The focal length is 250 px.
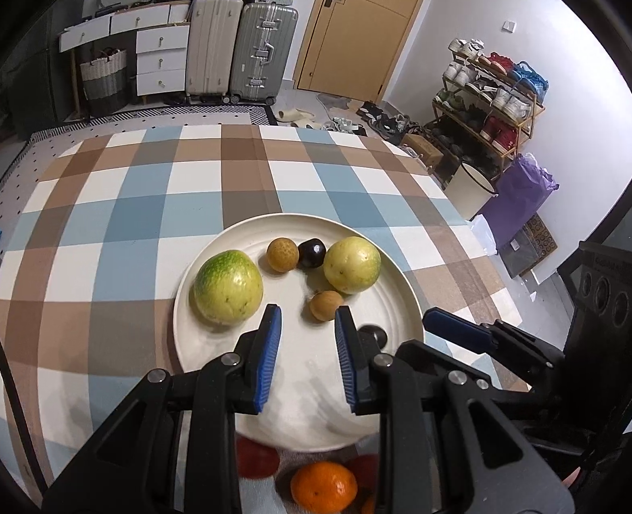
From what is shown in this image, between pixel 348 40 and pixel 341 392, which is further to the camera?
pixel 348 40

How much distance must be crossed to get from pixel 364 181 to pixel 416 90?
2.128 metres

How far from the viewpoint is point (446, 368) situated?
10.3 centimetres

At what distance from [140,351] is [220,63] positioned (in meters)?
1.657

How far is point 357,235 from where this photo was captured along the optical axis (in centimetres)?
23.4

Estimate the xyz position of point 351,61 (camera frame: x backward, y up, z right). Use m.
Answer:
(-1.716, 1.750, 0.337)

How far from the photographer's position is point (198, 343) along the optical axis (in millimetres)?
153

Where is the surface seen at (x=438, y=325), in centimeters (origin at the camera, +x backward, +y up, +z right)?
(-15.8, -4.9, 8.8)

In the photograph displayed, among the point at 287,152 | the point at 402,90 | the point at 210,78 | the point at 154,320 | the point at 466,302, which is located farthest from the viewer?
the point at 402,90

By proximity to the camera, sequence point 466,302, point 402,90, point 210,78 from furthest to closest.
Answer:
1. point 402,90
2. point 210,78
3. point 466,302

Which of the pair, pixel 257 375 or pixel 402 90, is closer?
pixel 257 375

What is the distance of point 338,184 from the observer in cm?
32.9

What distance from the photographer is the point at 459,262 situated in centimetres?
30.8

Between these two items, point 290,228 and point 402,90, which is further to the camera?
point 402,90

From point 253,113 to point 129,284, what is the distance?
149.2 cm

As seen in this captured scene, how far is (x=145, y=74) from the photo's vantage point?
3.143ft

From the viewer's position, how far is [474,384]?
61mm

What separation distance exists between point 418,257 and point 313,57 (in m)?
2.161

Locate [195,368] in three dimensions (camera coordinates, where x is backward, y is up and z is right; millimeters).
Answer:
(-134, -73, -77)

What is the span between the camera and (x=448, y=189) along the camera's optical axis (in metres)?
1.165

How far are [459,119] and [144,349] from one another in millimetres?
1723

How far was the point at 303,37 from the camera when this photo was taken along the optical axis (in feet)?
4.685

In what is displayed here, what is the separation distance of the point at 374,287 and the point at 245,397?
18.4 centimetres
